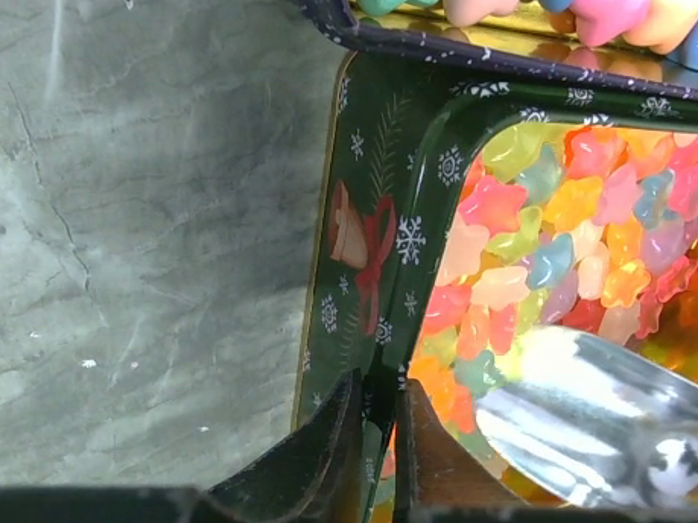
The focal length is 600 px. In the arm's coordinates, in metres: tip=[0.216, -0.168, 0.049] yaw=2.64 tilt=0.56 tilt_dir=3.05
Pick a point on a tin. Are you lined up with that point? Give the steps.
Tin: pixel (382, 207)
Spot straight below the gripper: (325, 307)
Offset right in the picture ≈ 0.004 m
Offset up in the picture ≈ 0.048 m
Picture right, in the arm's axes = (cos(yaw), sin(yaw)) = (cos(2.64), sin(2.64)) = (-0.877, 0.481)
Picture up, in the arm's axes = (-sin(yaw), cos(yaw)) = (-0.481, -0.877)
Move = offset right × picture right + offset up × picture up = 0.004 × (-0.877, 0.481) + 0.048 × (-0.481, -0.877) = (-0.027, -0.040) m
New position = tip + move = (0.216, -0.168) + (-0.027, -0.040) = (0.189, -0.208) m
Length of the move = √((-0.027)² + (-0.040)²) = 0.048 m
Lined up (within 0.02 m)? 0.048 ≥ 0.02, so no
